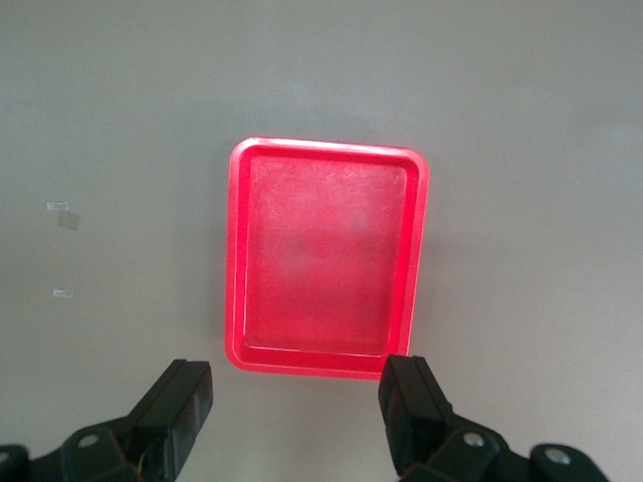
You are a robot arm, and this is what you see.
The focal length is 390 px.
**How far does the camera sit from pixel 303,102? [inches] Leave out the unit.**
20.7

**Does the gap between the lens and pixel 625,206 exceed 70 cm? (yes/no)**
No.

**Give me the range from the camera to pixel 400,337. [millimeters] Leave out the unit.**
562

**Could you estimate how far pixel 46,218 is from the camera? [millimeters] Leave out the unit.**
558

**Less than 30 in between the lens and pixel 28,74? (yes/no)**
Yes.

